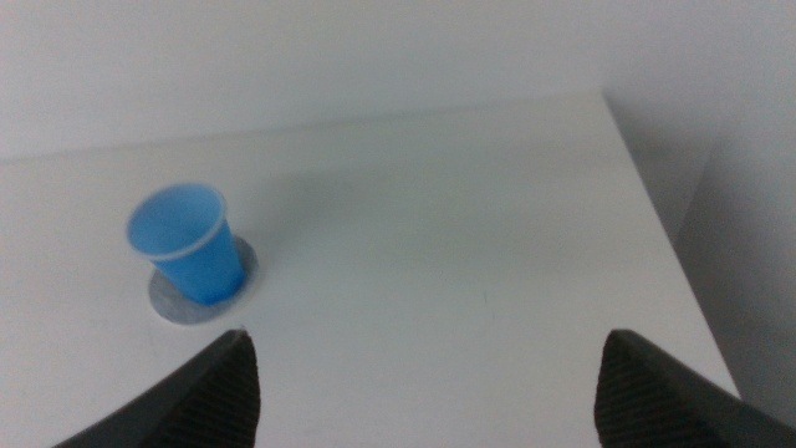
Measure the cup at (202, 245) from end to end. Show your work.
True span: about 9.5 cm
Edges: (150, 196), (243, 283)
Span in pixels = sqrt((243 - 150)^2 + (283 - 196)^2) = 127 px
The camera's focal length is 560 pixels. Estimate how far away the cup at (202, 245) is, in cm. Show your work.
Depth = focal length * true span / span in pixels = 560 * 9.5 / 127 = 41.9 cm
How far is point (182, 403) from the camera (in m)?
0.09
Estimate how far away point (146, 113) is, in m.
0.56
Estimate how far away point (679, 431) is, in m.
0.09
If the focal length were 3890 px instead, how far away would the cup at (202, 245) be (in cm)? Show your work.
Depth = focal length * true span / span in pixels = 3890 * 9.5 / 127 = 291.0 cm
